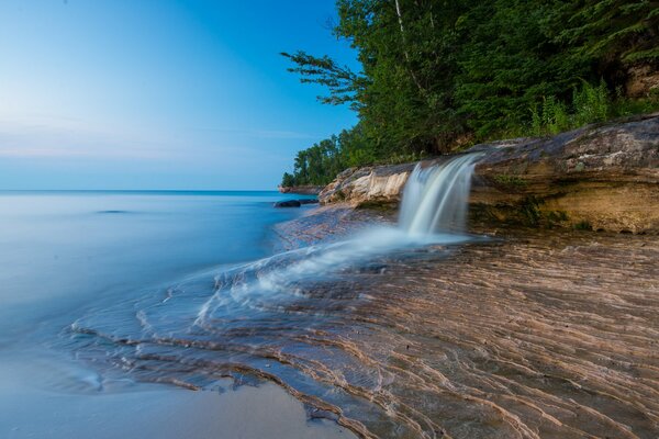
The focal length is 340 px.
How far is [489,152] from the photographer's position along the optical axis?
26.5ft

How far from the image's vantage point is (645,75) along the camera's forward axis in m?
9.45

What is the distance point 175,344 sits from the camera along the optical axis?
11.8ft

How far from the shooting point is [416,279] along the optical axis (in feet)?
15.1

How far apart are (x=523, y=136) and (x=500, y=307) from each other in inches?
319

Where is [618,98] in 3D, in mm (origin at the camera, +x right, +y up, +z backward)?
(7946, 3332, -9367)

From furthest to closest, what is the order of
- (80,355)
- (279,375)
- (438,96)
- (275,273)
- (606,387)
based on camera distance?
(438,96) > (275,273) > (80,355) > (279,375) > (606,387)

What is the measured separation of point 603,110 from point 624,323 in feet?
23.1

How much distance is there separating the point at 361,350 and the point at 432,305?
1.13m

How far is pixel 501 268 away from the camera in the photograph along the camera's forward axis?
465cm

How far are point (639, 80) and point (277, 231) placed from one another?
12.8 m

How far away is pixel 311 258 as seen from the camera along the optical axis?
6.84m

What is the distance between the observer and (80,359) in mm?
3506

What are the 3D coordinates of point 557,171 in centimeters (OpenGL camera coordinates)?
(426, 89, -637)

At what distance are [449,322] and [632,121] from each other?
5595mm

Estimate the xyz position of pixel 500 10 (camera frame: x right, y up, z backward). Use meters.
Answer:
(6.03, 7.39, -12.05)

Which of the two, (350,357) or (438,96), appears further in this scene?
(438,96)

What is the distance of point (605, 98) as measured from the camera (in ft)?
30.1

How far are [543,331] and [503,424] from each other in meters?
1.28

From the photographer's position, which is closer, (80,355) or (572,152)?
(80,355)

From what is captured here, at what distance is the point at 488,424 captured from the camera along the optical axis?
1939mm

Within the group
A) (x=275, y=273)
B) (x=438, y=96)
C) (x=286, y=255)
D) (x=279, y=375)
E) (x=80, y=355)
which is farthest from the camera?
(x=438, y=96)

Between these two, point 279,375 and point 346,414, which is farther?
point 279,375
